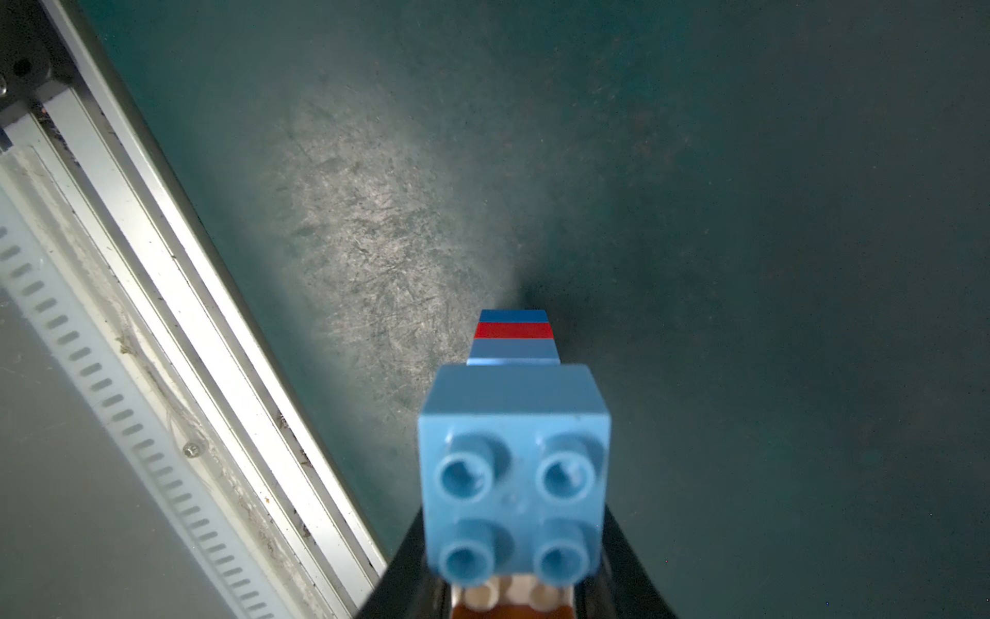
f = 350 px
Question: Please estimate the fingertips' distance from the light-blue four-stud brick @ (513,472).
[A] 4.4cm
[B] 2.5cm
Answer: A

